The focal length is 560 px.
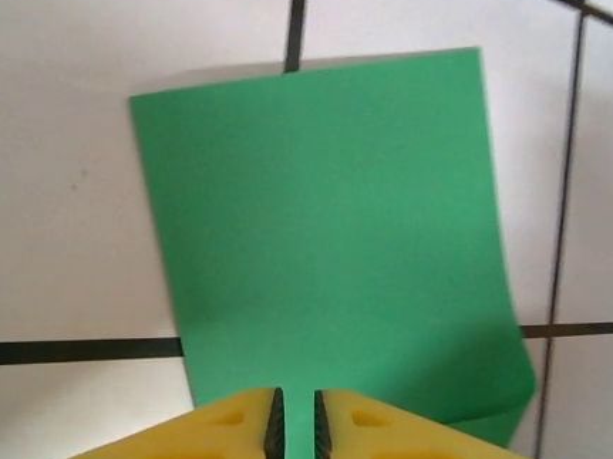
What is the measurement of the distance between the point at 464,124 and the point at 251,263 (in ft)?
0.230

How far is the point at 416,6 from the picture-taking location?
0.136 meters

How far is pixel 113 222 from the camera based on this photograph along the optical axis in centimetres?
10.2

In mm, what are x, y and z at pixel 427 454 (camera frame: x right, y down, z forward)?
(15, 29, 73)

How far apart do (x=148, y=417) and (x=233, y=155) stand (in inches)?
2.12

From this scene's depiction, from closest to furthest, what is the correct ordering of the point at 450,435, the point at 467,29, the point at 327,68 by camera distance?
the point at 450,435 < the point at 327,68 < the point at 467,29

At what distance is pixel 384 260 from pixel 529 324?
6.1 centimetres

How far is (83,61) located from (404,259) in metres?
0.086

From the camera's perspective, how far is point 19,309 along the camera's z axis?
0.312 feet

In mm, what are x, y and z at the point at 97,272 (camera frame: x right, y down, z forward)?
(-38, 8, 102)

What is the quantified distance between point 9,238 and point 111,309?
22mm

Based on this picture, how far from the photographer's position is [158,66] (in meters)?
0.104

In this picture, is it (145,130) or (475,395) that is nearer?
(145,130)

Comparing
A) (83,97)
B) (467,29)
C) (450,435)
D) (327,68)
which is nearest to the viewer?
(450,435)

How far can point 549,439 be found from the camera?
0.179 m

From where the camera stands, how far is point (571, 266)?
0.178 metres

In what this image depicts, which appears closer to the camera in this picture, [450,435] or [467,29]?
[450,435]

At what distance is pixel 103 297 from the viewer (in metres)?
0.102

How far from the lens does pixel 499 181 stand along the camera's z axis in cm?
15.7

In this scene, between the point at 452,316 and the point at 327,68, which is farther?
the point at 452,316

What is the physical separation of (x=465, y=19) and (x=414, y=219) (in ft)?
0.179

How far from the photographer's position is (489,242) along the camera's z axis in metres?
0.157

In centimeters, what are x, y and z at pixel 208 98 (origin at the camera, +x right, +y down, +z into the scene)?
(-1.9, -2.6, 11.0)
